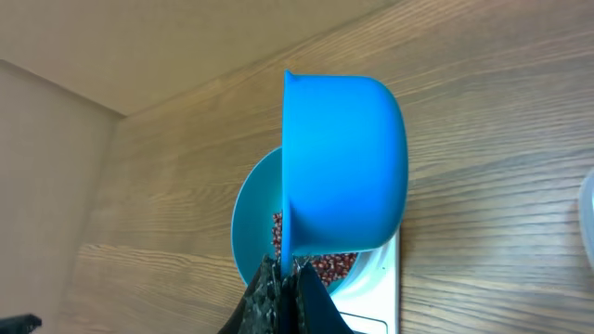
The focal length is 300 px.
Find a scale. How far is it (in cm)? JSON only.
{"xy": [366, 297], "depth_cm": 31.3}
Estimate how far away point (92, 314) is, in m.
0.673
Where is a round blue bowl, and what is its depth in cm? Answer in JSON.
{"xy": [258, 203], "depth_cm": 36.8}
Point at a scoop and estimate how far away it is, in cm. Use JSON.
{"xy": [345, 156], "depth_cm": 10.4}
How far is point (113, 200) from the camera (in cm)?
78.2
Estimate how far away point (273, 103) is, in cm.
52.8
